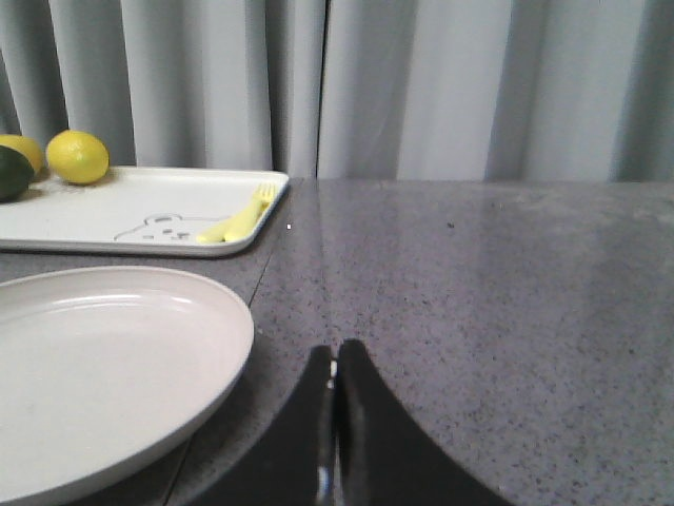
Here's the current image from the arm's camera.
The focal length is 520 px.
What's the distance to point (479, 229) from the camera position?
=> 519 millimeters.
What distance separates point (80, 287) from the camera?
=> 351 millimeters.
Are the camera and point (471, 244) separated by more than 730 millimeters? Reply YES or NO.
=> NO.
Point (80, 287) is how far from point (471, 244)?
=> 326 millimeters.
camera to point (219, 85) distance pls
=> 681 millimeters.
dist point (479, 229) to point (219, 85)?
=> 387 millimeters.
